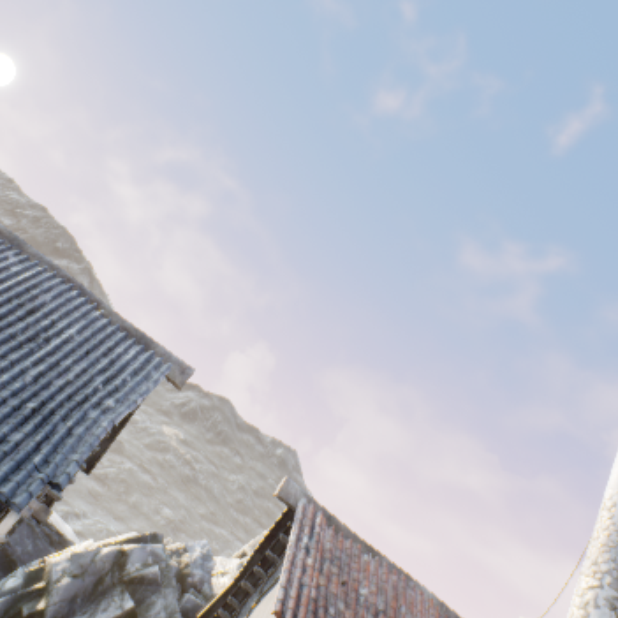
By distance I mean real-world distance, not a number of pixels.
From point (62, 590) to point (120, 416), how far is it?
985 centimetres

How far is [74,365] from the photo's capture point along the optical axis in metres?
8.54

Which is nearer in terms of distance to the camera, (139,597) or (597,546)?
(597,546)

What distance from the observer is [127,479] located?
6870 centimetres

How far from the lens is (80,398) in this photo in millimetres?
8069

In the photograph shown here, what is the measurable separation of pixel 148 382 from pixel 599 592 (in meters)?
9.56

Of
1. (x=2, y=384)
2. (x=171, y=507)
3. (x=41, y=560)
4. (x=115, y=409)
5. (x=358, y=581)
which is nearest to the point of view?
(x=2, y=384)

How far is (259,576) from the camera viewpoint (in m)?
11.3

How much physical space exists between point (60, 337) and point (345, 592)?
19.9 ft

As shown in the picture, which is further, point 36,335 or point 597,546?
point 597,546

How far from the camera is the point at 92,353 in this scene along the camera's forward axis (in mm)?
8980

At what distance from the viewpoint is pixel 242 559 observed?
18.0 metres

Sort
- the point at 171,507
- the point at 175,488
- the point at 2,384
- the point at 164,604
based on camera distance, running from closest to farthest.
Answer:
the point at 2,384
the point at 164,604
the point at 171,507
the point at 175,488

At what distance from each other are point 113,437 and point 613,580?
32.7ft

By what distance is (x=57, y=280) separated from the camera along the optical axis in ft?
31.5

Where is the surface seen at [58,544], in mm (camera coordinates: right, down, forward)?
(-8377, 7620, 19333)

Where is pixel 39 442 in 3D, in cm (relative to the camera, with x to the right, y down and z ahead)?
(-341, 163, 713)

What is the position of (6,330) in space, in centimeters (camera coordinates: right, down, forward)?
(-454, 27, 817)

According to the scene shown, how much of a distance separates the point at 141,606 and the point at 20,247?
10.9 m

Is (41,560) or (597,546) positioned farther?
(41,560)

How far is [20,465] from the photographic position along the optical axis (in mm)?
6768

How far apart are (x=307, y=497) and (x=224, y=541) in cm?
7548

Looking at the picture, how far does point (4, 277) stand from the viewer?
885 cm
